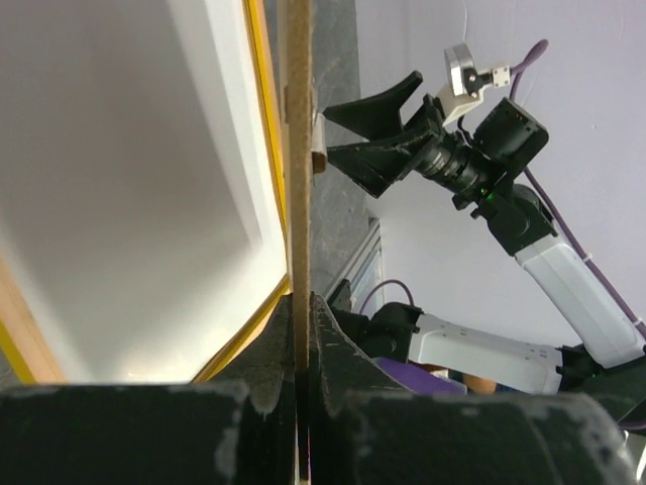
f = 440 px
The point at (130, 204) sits 32.7 cm from the camera.
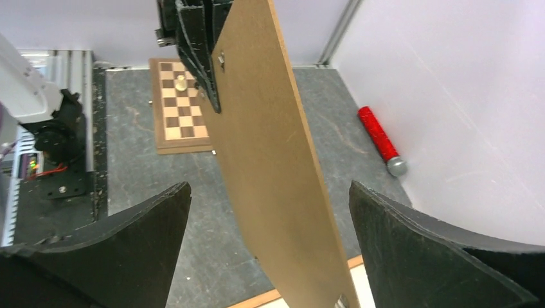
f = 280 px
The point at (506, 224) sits 54.9 cm from the camera.
